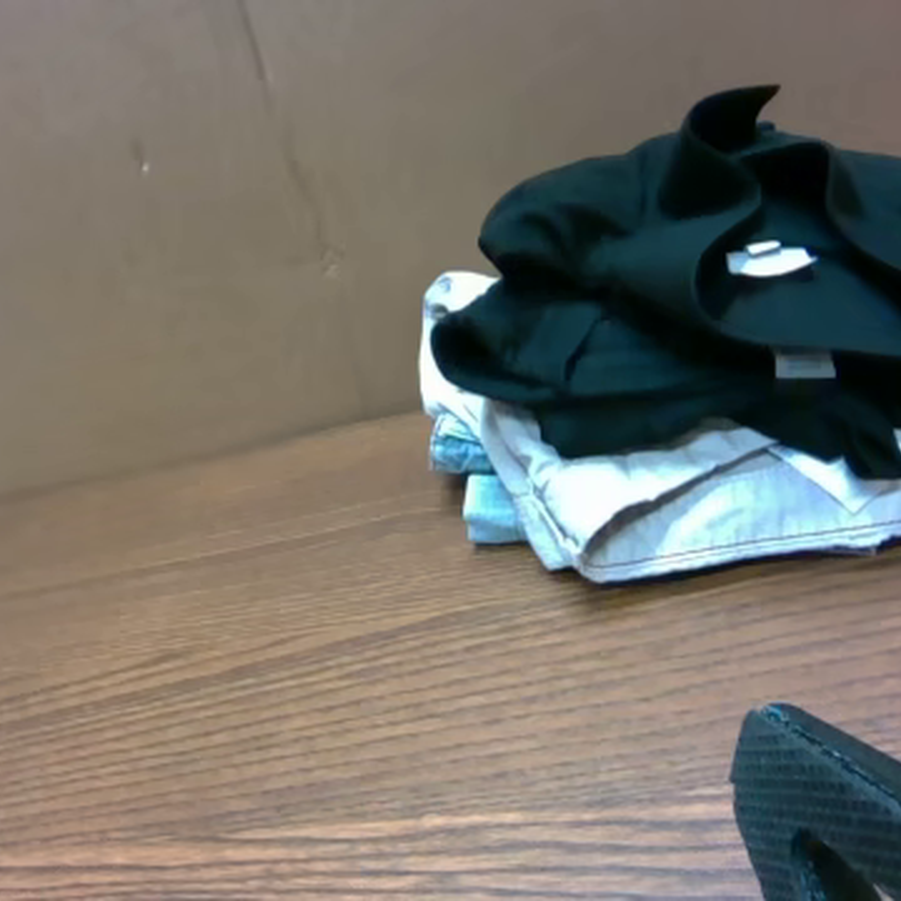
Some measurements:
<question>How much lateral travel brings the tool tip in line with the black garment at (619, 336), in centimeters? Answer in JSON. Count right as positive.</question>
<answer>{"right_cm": 11.8}</answer>
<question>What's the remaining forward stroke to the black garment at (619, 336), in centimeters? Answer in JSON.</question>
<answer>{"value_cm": 28.3}</answer>
